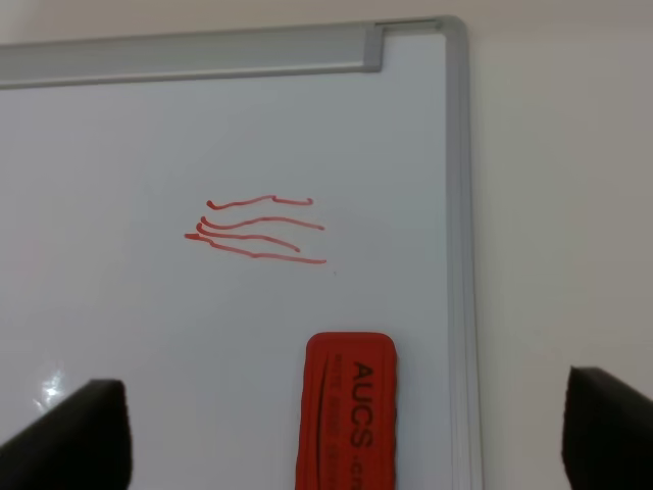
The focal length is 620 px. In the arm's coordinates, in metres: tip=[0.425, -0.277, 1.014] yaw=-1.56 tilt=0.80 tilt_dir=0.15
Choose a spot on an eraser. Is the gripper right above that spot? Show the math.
Eraser: pixel (348, 407)
Where the gripper would land: (383, 469)
Offset right in the picture ≈ -0.020 m
Offset up in the picture ≈ 0.035 m
Picture right, in the arm's axes = (cos(yaw), sin(yaw)) = (cos(-1.56), sin(-1.56)) = (0.011, -1.000)
Picture up, in the arm's axes = (-sin(yaw), cos(yaw)) = (1.000, 0.011)
Move = offset right × picture right + offset up × picture up = -0.020 × (0.011, -1.000) + 0.035 × (1.000, 0.011) = (0.035, 0.020) m
Target = tip + move = (0.425, -0.277) + (0.035, 0.020) = (0.460, -0.257) m
Distance to move = √(0.035² + 0.020²) = 0.040 m
Lined up (within 0.02 m)? 0.040 ≥ 0.02, so no
